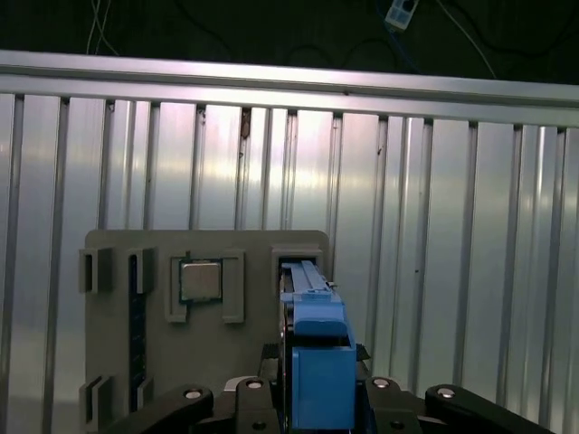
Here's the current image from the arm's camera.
depth reading for point (213, 151) - 31.3 cm.
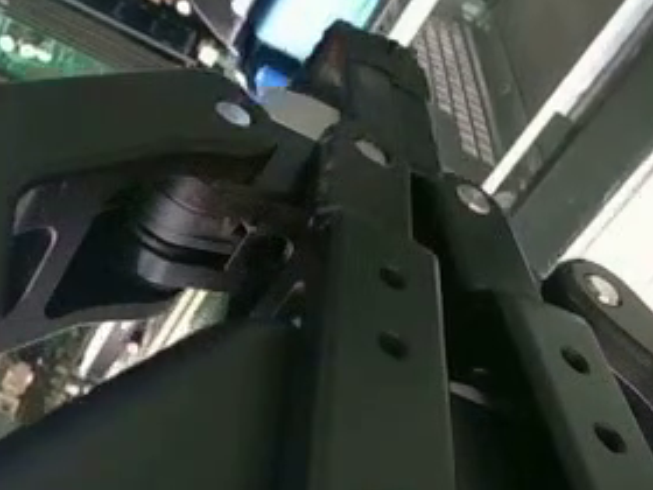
depth reading for point (234, 215) - 10.9 cm.
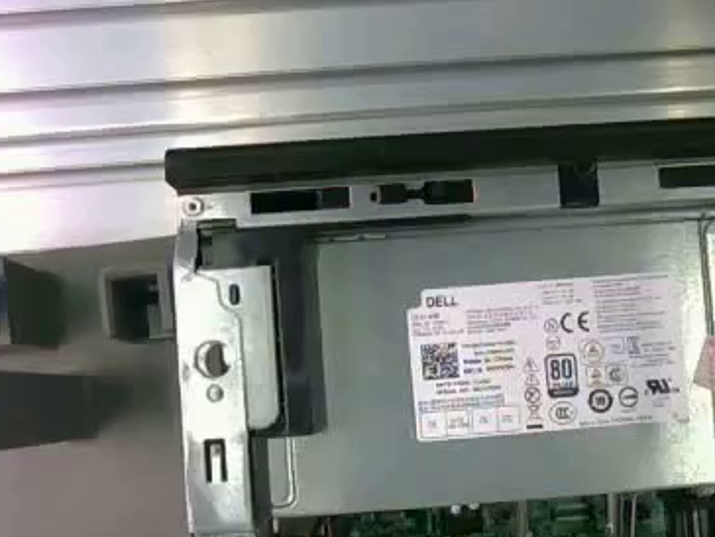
depth reading for point (179, 445) - 36.8 cm.
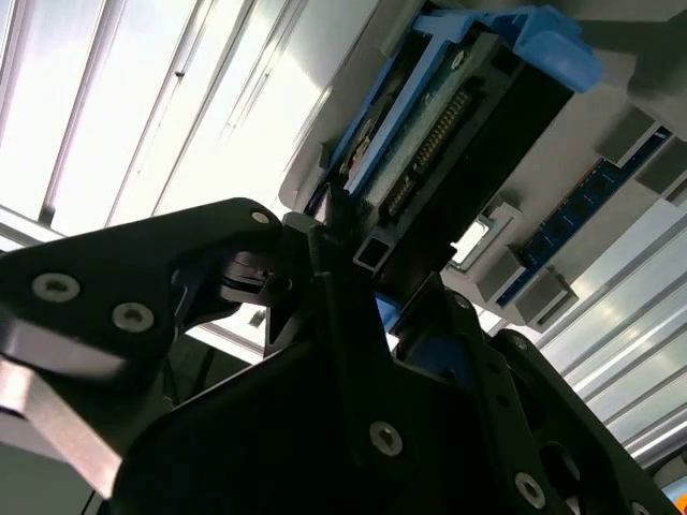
depth reading for point (618, 333) - 33.0 cm.
